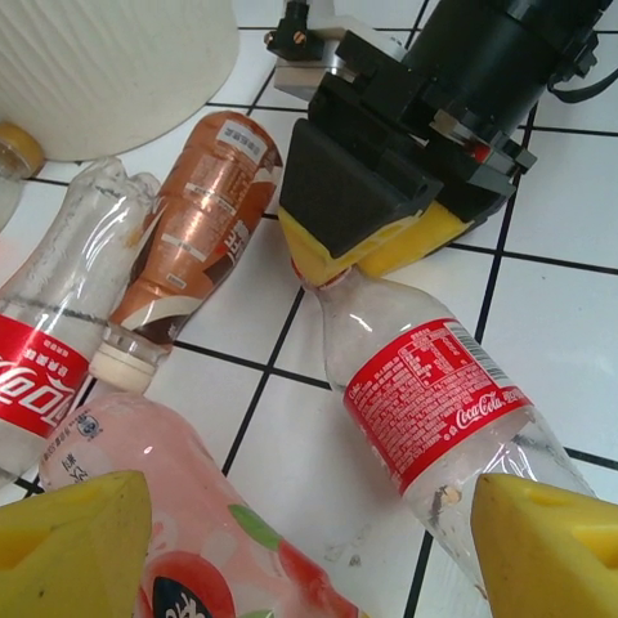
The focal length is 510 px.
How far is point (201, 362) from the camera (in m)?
0.286
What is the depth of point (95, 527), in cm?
7.2
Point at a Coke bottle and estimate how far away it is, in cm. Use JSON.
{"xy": [9, 383], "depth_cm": 24.2}
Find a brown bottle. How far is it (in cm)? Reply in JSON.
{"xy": [218, 189], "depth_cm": 27.4}
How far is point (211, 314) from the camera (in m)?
0.301
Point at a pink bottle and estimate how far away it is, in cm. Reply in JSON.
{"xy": [218, 563], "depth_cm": 17.4}
